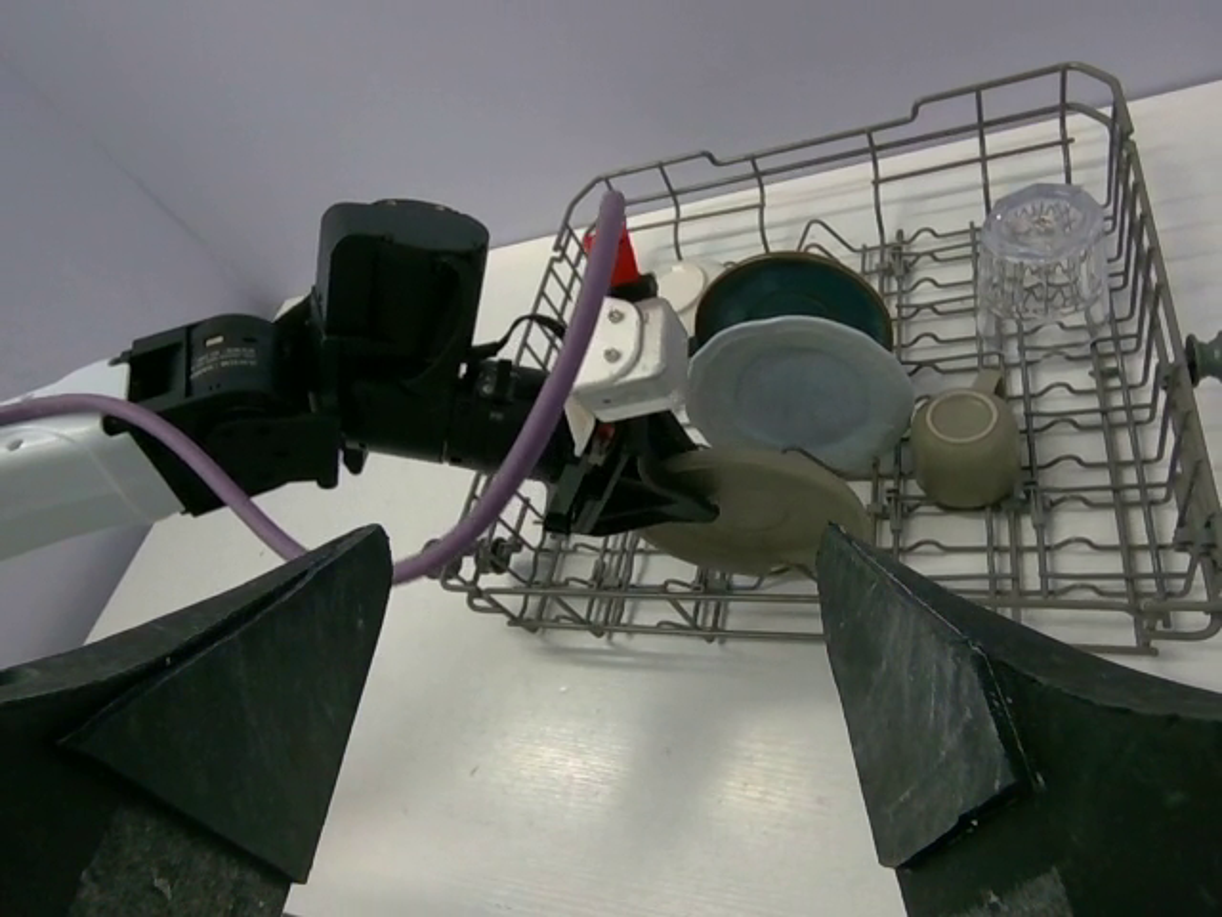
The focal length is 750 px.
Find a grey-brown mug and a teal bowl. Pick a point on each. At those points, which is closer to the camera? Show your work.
Grey-brown mug: pixel (965, 430), depth ≈ 44.6 cm
Teal bowl: pixel (791, 281), depth ≈ 51.2 cm
Compare the depths: 44.6 < 51.2
Closer to the camera: grey-brown mug
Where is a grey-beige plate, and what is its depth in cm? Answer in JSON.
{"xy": [778, 501], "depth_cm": 42.9}
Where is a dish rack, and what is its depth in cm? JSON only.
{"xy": [1100, 554], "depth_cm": 43.4}
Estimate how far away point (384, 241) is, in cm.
27.0
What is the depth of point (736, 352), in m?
0.479
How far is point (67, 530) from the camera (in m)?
0.312
